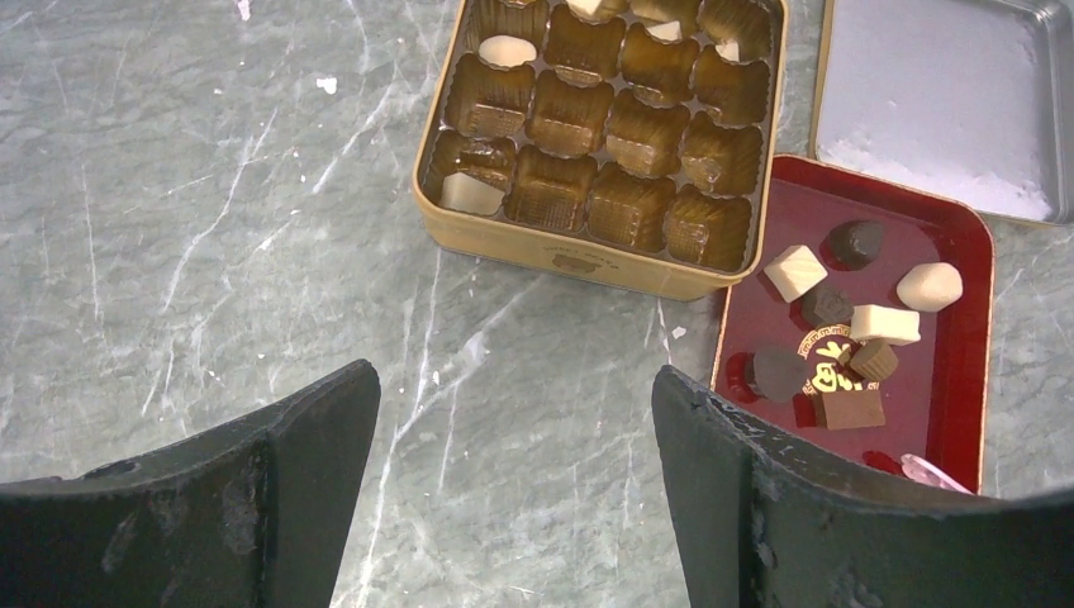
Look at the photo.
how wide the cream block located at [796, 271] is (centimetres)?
For the cream block located at [796, 271], the width is 2.8 cm.
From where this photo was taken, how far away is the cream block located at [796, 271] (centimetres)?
The distance from the camera to the cream block located at [796, 271] is 32.5 cm.
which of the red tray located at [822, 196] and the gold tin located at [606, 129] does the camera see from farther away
Comparing the gold tin located at [606, 129] and the red tray located at [822, 196], the more distant object is the red tray.
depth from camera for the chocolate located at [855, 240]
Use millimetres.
Along the camera's viewing axis, the chocolate located at [855, 240] is 332 mm out.
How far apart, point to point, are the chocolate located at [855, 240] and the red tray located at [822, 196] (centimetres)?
Taking depth into account, the chocolate located at [855, 240] and the red tray located at [822, 196] are 3.9 cm apart.
